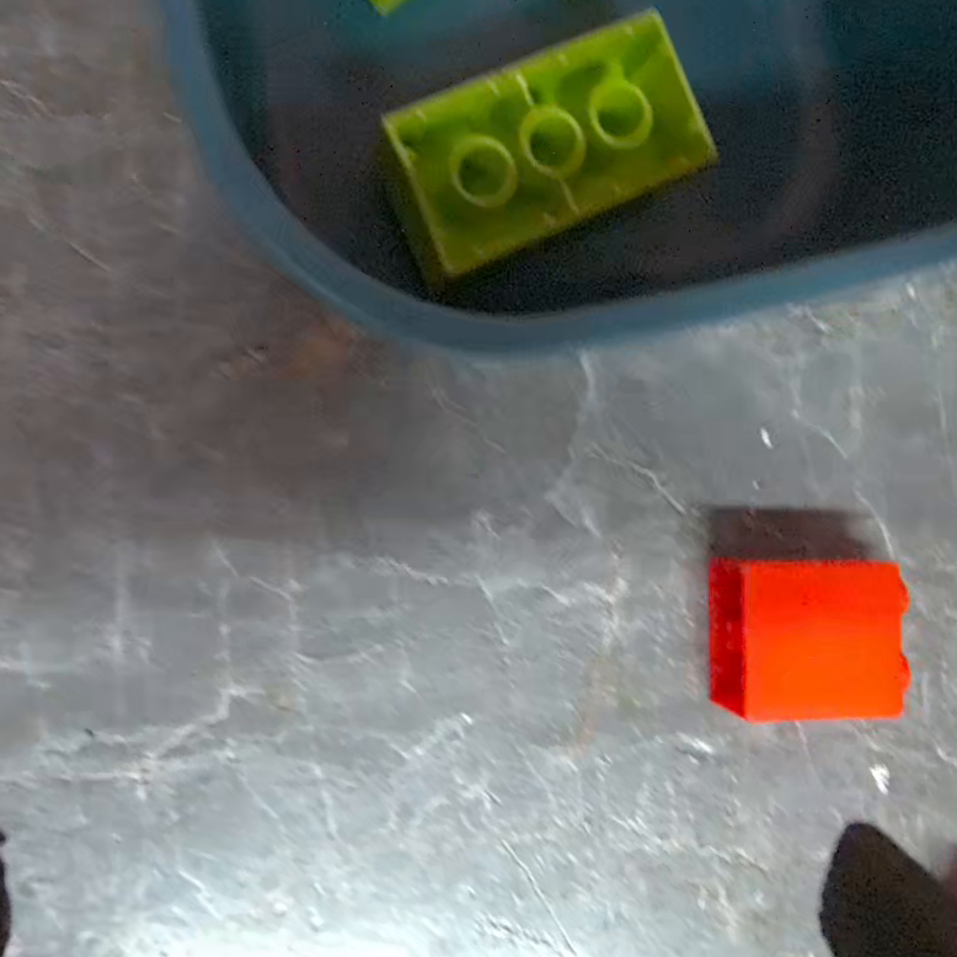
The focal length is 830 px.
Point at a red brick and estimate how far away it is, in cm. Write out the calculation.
Location: (810, 639)
Opposite edges: (711, 640), (902, 640)
Size in pixels = 902 - 711 = 191 px
Real size ~ 4.2 cm
Distance from the camera = focal length * real size / size in pixels = 830 * 4.2 / 191 = 18.3 cm
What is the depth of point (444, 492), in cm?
18.6
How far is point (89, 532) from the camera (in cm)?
17.3
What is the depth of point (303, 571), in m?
0.179
